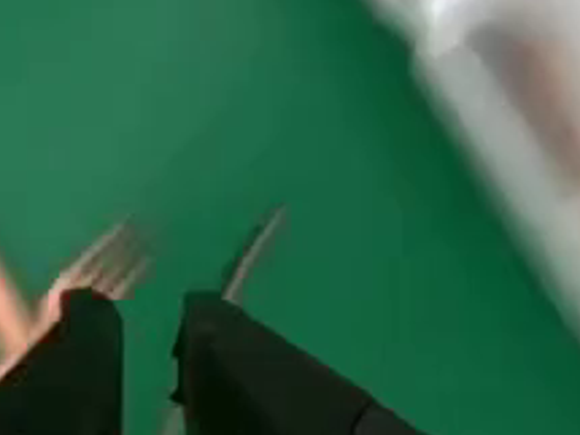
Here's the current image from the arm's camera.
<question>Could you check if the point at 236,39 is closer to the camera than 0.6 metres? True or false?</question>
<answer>true</answer>
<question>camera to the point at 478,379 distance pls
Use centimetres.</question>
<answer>I'd estimate 33.1 centimetres.</answer>
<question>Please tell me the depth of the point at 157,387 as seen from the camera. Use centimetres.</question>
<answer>Roughly 31.3 centimetres.</answer>
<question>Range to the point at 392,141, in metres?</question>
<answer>Roughly 0.332 metres from the viewpoint.</answer>
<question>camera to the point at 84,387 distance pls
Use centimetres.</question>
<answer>Roughly 7.7 centimetres.</answer>
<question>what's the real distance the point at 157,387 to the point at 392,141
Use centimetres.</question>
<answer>Best guess: 12.2 centimetres.</answer>
